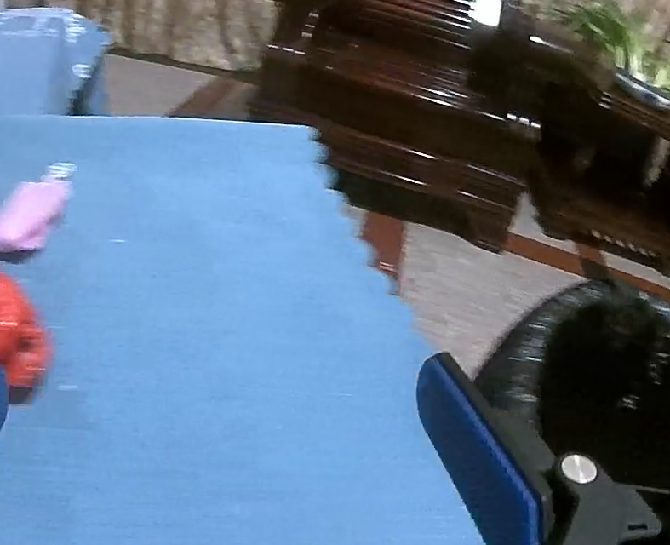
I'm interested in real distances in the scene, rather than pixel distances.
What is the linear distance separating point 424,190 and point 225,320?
3.751 feet

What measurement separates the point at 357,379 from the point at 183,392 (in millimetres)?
108

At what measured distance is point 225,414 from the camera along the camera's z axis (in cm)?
28.2

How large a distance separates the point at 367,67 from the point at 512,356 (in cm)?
119.9

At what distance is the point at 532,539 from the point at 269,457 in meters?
0.218

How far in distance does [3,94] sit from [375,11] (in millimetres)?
1436

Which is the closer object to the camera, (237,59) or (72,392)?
(72,392)

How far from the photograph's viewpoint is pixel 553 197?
1.626 m

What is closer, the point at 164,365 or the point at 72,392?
the point at 72,392

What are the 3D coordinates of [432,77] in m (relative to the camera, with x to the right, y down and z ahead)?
(0.307, -0.561, 1.467)

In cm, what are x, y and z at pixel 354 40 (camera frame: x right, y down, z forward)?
(9.1, -76.6, 164.1)

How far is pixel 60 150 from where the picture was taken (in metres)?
0.426

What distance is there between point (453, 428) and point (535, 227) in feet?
5.530

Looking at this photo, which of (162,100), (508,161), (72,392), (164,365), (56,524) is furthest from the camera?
(162,100)

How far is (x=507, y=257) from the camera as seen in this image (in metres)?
1.456

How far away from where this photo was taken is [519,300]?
1.313 metres

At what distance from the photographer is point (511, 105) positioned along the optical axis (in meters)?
1.307

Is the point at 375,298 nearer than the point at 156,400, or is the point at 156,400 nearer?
the point at 156,400

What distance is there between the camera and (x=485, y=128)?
1.294 m

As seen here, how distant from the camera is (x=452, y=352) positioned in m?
1.110

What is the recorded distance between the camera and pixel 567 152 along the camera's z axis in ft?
5.232

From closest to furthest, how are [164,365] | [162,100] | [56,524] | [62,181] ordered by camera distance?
[56,524] < [164,365] < [62,181] < [162,100]

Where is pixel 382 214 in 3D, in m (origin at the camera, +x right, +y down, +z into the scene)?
(0.136, -0.161, 1.473)
